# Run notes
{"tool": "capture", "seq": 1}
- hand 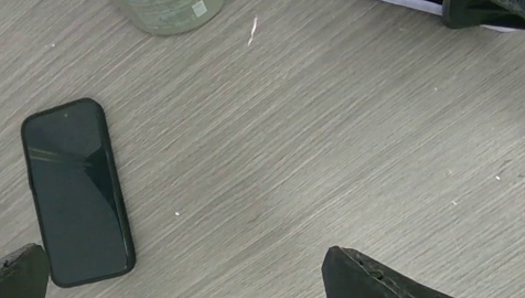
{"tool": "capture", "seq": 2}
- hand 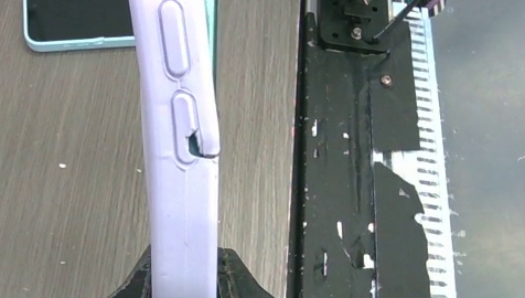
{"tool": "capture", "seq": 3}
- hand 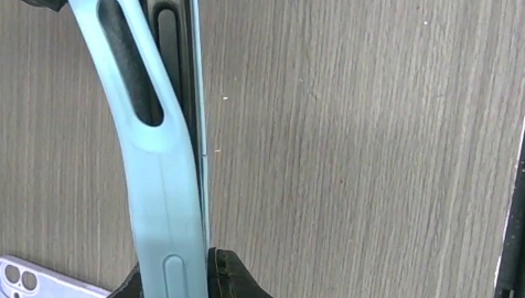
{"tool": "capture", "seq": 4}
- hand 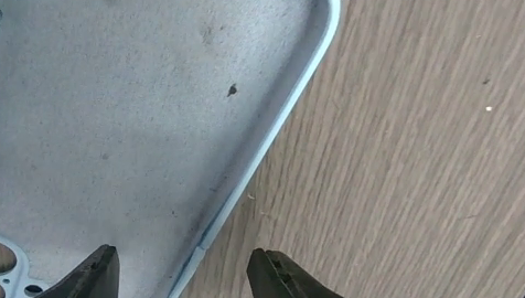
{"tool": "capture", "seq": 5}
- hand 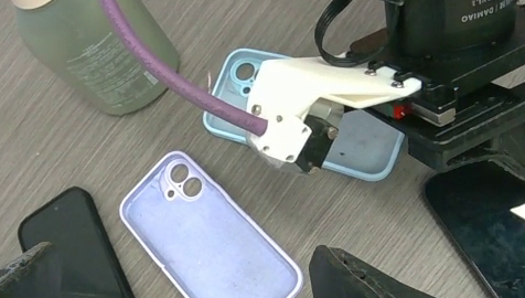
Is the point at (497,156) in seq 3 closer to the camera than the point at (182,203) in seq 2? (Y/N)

N

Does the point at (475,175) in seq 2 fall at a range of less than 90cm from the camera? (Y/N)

Y

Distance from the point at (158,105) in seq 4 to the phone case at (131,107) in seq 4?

0.7cm

